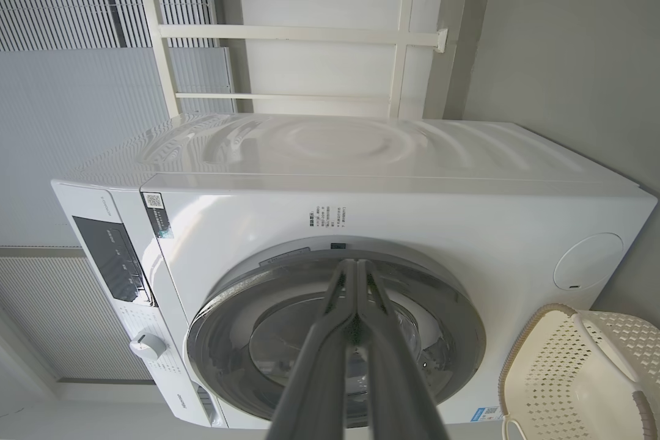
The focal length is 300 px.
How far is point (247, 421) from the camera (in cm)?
58.9
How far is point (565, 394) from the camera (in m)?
0.514
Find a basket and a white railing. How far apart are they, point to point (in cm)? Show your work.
Basket: pixel (601, 382), depth: about 48.8 cm
White railing: pixel (400, 37), depth: about 90.5 cm
Offset across the image: about 88.1 cm
Depth offset = 90.5 - 48.8 = 41.7 cm
Straight-line distance = sqrt(offset across the image^2 + depth offset^2) = sqrt(88.1^2 + 41.7^2) = 97.5 cm
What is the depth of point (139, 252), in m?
0.390
